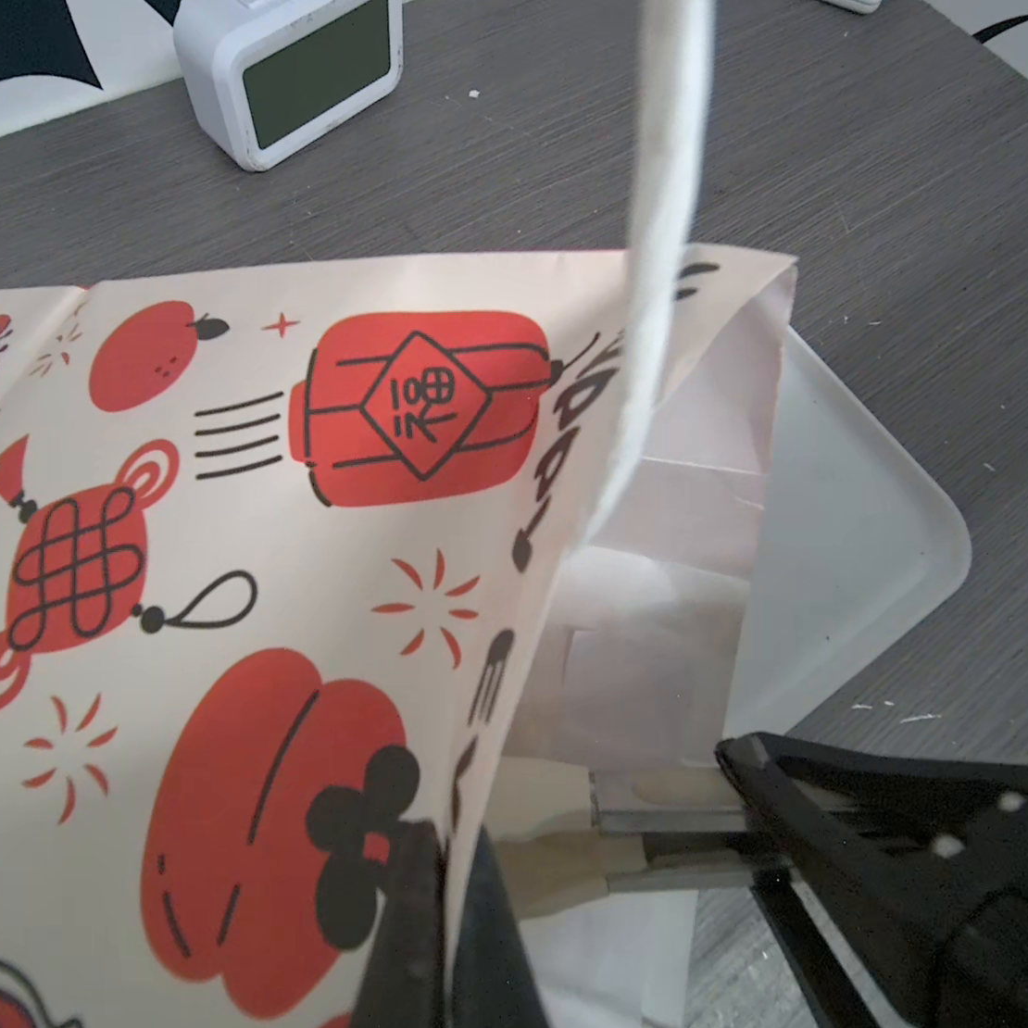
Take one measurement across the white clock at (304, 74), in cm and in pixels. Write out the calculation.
Real size ≈ 13.9 cm
Endpoints: (183, 74), (399, 74)
Apparent size = 399 − 183 = 216 px
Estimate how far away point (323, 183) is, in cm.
39.2
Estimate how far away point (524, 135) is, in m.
0.419
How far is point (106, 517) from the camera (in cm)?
18.3
